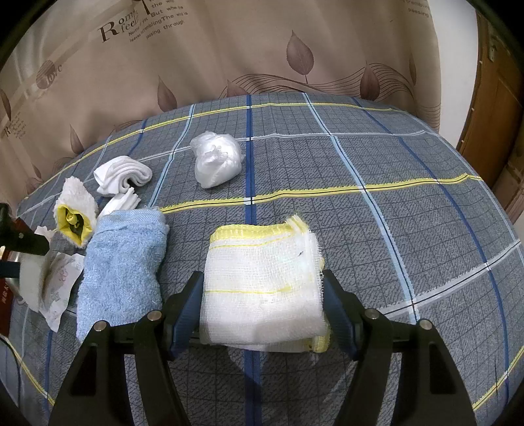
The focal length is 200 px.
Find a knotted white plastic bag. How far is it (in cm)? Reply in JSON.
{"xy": [215, 159], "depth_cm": 16.0}
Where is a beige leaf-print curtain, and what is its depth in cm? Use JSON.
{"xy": [262, 49], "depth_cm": 26.4}
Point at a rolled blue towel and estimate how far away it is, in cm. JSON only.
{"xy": [121, 268], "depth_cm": 10.5}
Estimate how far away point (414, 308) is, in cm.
9.3
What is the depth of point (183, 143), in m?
0.257
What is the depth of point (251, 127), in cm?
26.0
